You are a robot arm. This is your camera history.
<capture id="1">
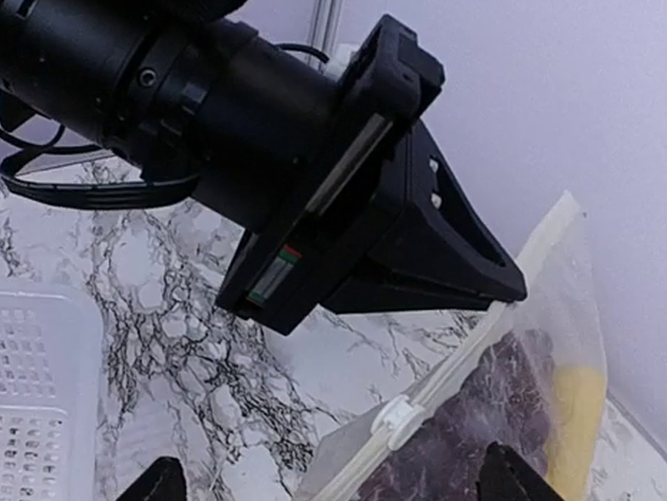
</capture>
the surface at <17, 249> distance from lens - 437 mm
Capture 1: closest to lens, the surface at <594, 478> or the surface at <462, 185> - the surface at <594, 478>
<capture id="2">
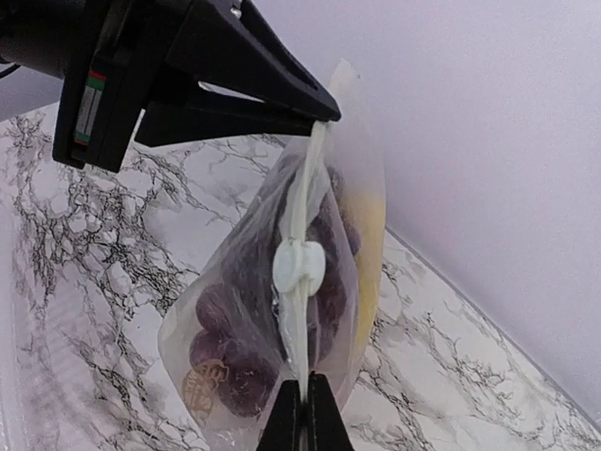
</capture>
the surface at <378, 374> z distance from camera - 326 mm
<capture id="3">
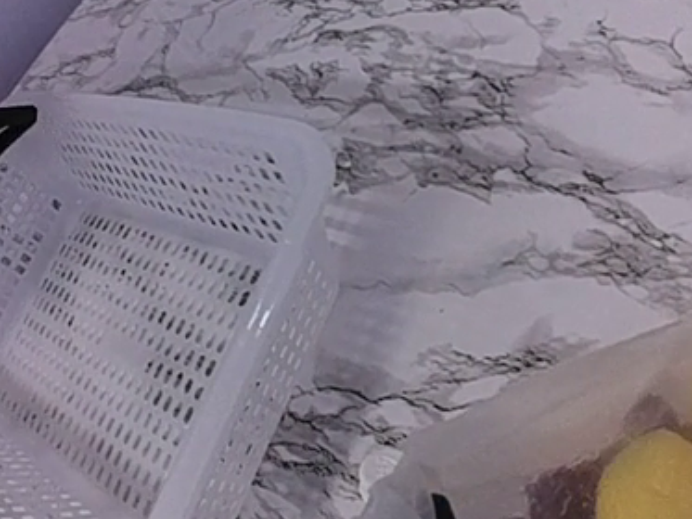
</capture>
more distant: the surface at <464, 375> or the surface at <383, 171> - the surface at <383, 171>
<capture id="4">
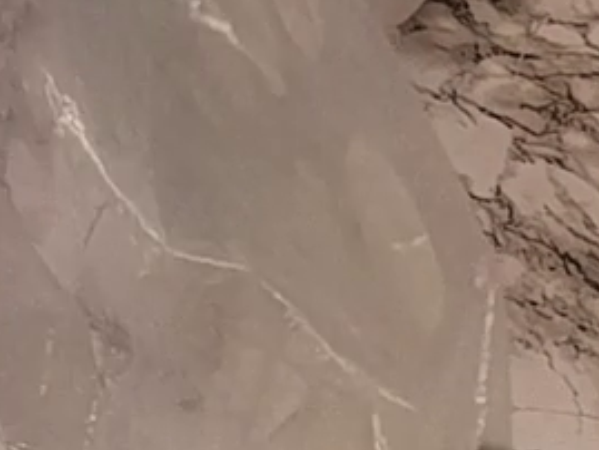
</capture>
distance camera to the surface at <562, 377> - 236 mm
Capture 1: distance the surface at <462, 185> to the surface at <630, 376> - 299 mm
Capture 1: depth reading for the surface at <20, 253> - 433 mm
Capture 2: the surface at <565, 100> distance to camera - 282 mm
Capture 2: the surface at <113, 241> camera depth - 330 mm
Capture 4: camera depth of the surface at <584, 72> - 271 mm
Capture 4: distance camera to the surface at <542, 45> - 284 mm
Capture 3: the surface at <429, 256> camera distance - 358 mm
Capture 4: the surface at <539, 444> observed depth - 231 mm
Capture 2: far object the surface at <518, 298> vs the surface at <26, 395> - the surface at <518, 298>
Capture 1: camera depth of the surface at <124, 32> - 119 mm
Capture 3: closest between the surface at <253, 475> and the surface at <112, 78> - the surface at <253, 475>
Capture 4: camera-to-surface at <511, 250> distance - 261 mm
